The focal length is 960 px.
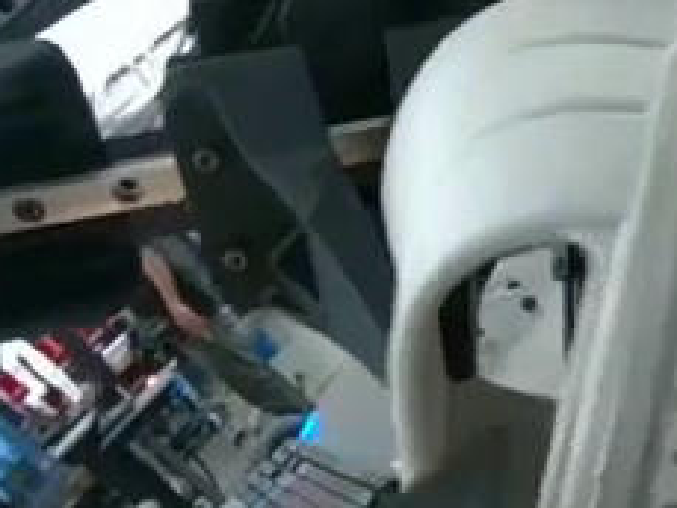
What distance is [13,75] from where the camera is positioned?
0.658 ft

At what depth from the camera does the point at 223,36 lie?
20.7 cm

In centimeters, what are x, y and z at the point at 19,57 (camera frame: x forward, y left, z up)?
(20.4, 6.0, 3.8)

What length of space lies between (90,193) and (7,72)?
0.027 metres

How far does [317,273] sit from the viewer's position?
18.3cm

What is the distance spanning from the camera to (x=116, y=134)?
0.703 ft

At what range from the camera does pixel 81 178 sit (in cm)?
20.8

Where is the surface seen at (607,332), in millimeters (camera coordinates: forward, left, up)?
(81, -24, -7)

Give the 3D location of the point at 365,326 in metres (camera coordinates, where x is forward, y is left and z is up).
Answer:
(0.175, -0.005, -0.013)

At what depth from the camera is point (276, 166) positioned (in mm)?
184

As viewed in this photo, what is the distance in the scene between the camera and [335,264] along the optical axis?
0.177 m

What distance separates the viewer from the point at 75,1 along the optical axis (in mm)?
311

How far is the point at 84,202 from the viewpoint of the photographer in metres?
0.208
